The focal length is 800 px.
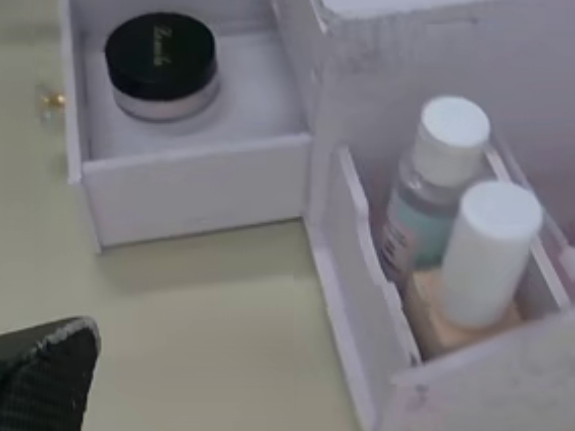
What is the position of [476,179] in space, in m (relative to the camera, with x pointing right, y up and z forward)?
(0.063, 0.012, 0.267)

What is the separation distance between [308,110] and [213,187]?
5.3 centimetres

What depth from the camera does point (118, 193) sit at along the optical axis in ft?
1.095

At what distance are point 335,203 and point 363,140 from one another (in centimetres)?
2.8

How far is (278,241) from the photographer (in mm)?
371

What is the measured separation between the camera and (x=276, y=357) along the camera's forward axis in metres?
0.332

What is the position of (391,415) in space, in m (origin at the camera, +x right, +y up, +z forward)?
(0.035, -0.068, 0.265)

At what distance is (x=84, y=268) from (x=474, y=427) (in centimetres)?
18.0

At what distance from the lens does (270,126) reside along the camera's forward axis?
395mm

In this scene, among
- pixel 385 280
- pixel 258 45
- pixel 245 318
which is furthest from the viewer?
pixel 258 45

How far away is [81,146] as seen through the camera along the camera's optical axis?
1.125 ft

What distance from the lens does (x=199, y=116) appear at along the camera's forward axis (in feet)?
1.319

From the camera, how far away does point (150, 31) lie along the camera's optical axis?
38.8cm

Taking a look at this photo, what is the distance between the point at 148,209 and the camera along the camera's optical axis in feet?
1.135

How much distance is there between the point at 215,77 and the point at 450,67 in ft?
0.429

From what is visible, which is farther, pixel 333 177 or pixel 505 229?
pixel 333 177

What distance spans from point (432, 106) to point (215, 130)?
0.509ft

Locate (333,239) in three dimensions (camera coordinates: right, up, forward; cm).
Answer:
(1.9, -1.0, 33.3)

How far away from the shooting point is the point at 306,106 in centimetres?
32.7

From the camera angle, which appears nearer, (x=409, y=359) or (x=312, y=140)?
(x=409, y=359)

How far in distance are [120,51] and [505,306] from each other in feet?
0.737

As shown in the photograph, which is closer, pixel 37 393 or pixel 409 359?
pixel 37 393

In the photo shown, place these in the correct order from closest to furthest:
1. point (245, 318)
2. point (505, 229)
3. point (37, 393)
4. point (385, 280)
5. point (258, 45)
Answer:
1. point (37, 393)
2. point (505, 229)
3. point (385, 280)
4. point (245, 318)
5. point (258, 45)
